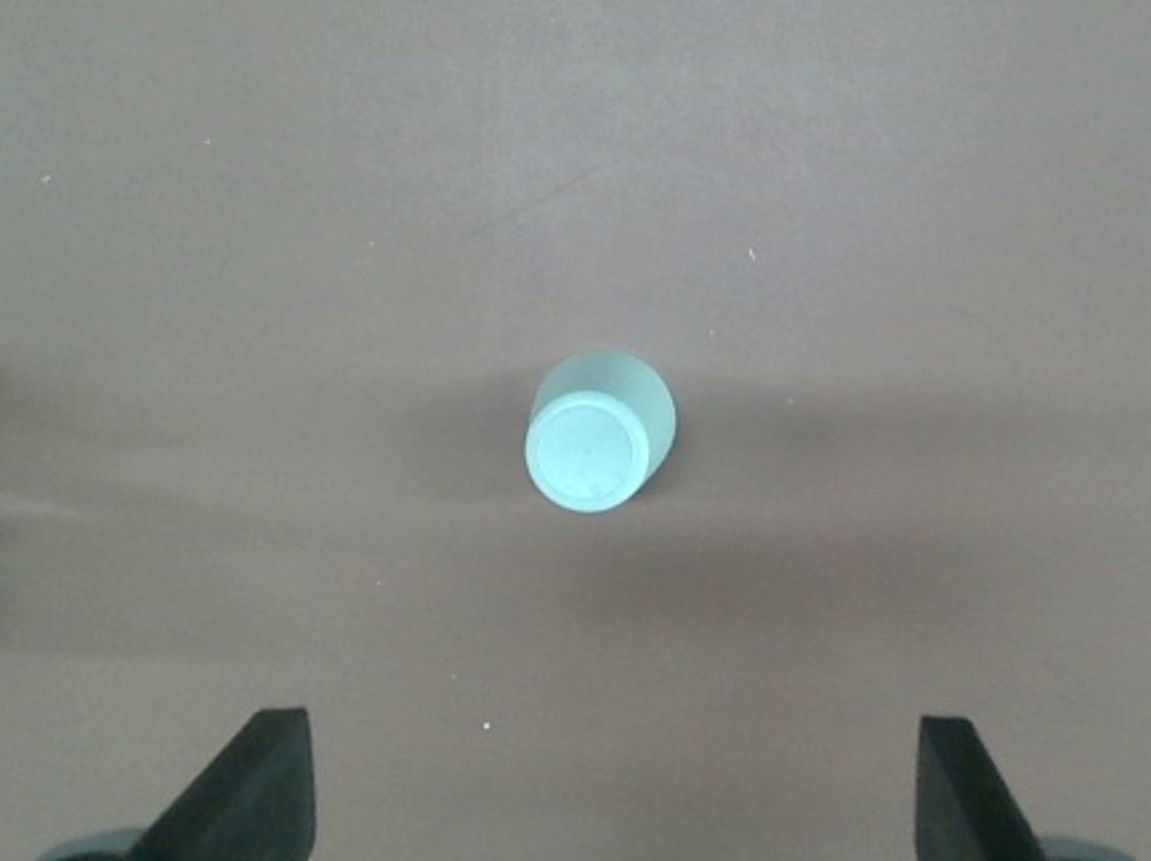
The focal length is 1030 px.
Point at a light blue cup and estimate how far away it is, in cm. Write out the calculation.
Position in the image: (602, 426)
Endpoints: (539, 402), (660, 462)
Size in the image = √((660 - 539)² + (462 - 402)²) = 135 px
Real size ≈ 6.3 cm
Distance from the camera = focal length × real size / size in the image = 1030 × 6.3 / 135 = 48.1 cm
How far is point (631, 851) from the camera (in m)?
0.58
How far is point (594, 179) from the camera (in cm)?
53.0
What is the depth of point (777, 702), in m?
0.57
